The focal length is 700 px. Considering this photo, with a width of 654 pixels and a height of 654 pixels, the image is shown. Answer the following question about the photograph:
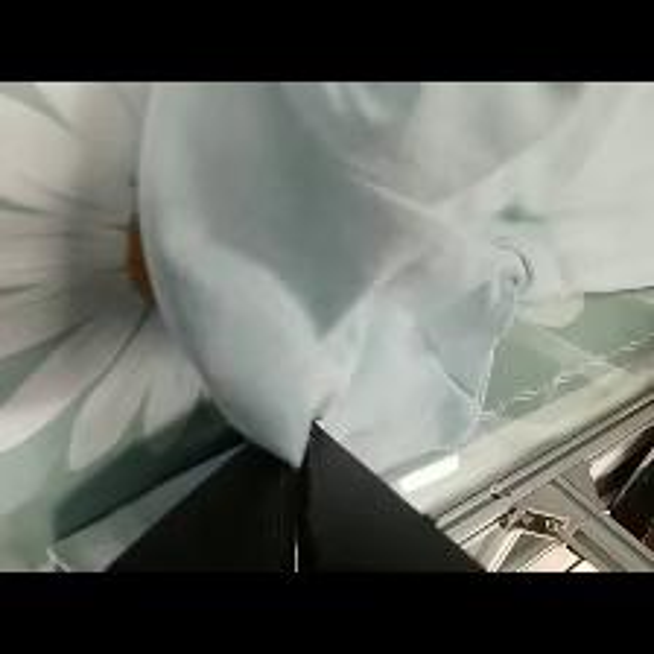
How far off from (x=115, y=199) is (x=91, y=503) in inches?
3.32

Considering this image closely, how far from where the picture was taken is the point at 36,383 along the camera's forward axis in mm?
140

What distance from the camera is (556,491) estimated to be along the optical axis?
0.395m

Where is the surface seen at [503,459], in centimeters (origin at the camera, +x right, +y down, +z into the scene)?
(10.6, 6.5, 37.4)

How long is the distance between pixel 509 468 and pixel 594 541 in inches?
2.24

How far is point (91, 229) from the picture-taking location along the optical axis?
12.6 cm

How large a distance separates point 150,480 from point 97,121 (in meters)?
0.101

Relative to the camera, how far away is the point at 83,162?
0.386 ft

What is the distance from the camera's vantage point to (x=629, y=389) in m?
0.447

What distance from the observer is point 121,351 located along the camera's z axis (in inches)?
5.86

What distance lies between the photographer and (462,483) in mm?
355

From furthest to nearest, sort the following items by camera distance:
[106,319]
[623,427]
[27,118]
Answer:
[623,427], [106,319], [27,118]

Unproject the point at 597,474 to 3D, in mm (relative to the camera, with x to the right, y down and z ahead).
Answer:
(235, 110, 565)

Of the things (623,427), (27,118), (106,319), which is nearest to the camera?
(27,118)

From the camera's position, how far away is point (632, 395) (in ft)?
1.517

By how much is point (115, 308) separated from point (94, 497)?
0.191 ft

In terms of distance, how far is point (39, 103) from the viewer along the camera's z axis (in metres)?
0.107

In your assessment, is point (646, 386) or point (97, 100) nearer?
point (97, 100)

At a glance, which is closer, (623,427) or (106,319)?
(106,319)

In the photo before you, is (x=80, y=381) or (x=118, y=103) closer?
(x=118, y=103)

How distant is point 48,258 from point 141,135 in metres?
0.027

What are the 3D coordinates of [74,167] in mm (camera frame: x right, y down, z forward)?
(-39, -29, 117)

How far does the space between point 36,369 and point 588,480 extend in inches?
14.11
